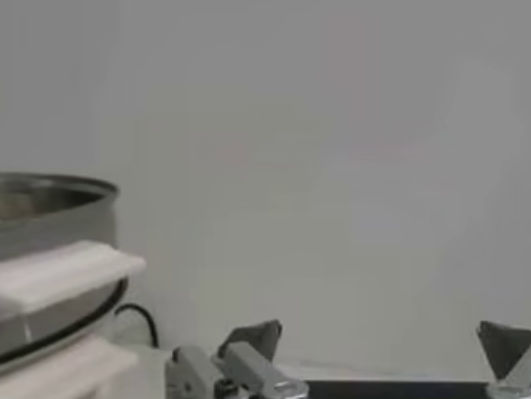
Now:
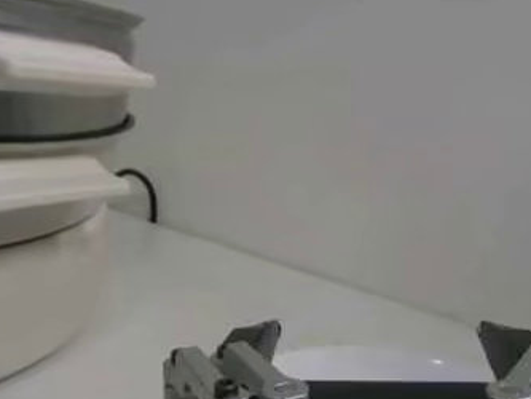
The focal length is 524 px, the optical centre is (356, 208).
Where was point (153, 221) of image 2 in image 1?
[155, 346]
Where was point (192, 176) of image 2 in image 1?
[184, 295]
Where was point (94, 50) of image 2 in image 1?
[85, 247]
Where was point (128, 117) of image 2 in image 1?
[121, 280]
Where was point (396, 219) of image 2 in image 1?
[384, 300]
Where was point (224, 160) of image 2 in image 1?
[212, 275]
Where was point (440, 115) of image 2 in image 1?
[405, 199]
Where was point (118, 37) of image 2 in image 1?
[102, 222]
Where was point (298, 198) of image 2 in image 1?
[290, 298]
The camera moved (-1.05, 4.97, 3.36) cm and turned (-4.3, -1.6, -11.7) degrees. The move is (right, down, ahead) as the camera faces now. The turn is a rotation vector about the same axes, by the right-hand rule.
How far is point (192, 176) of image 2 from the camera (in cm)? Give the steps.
In image 1: (184, 295)
Lens distortion: small
Without the rotation = (184, 295) rotated by (4.3, 1.6, 11.7) degrees = (191, 220)
Disparity in y = 220 - 176 = 44 px
Pixels from centre = 220 - 208 = 12 px
Depth = (focal length * move down - pixels from centre * move ahead) / disparity = (524 * 4.97 - 12 * 3.36) / 44 = (2604.28 - 40.32) / 44 = 2563.96 / 44 = 58.3 cm
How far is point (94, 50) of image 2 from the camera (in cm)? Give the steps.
In image 1: (85, 247)
Lens distortion: small
Without the rotation = (85, 247) rotated by (4.3, 1.6, 11.7) degrees = (105, 154)
Disparity in y = 154 - 50 = 104 px
Pixels from centre = 154 - 208 = -54 px
Depth = (focal length * move down - pixels from centre * move ahead) / disparity = (524 * 4.97 - (-54) * 3.36) / 104 = (2604.28 - (-181.44)) / 104 = 2785.72 / 104 = 26.8 cm
